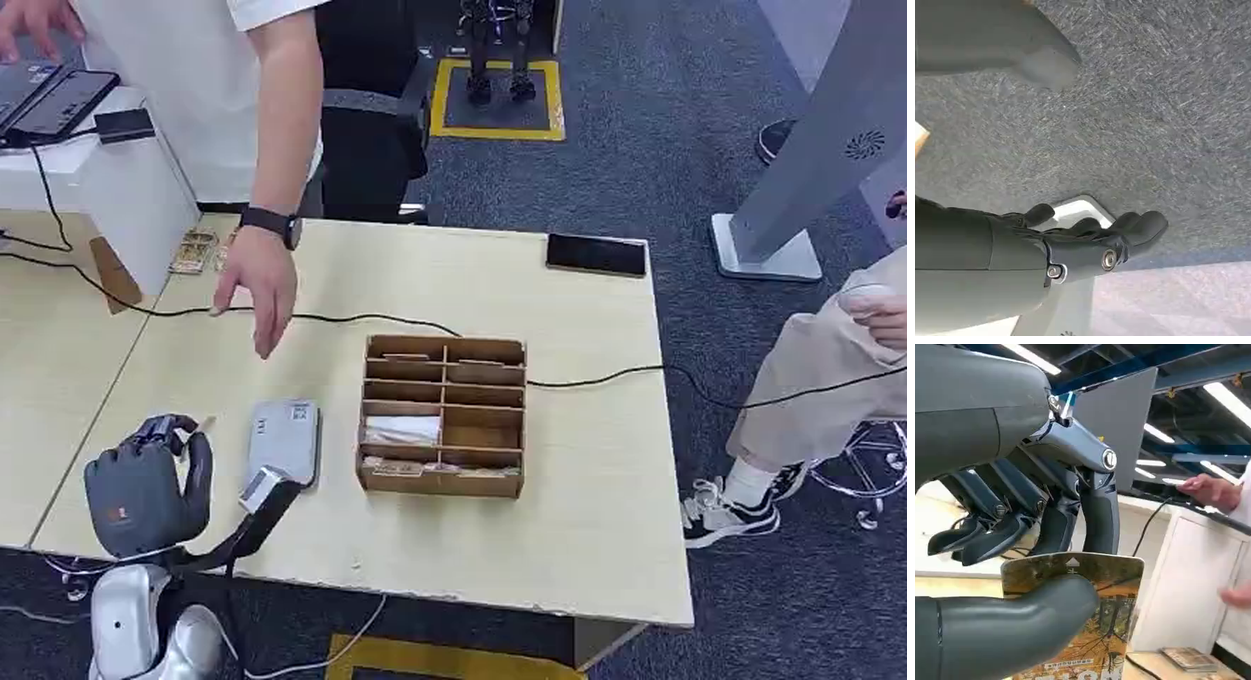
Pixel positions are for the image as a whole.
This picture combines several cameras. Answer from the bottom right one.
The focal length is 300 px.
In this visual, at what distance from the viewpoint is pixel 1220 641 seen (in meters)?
0.581

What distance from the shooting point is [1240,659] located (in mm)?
540

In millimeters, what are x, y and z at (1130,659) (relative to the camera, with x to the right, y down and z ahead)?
(69, 215, 433)

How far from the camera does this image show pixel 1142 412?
0.586 m

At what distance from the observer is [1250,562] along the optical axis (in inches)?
22.75

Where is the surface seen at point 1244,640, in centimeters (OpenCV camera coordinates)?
(30.1, 24.0, 54.3)

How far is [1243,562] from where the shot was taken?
0.588 meters

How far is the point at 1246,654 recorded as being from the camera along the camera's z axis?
53.3 cm

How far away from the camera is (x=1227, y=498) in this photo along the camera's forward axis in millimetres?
635

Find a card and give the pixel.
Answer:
(1103,621)

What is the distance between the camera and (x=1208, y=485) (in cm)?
61.6
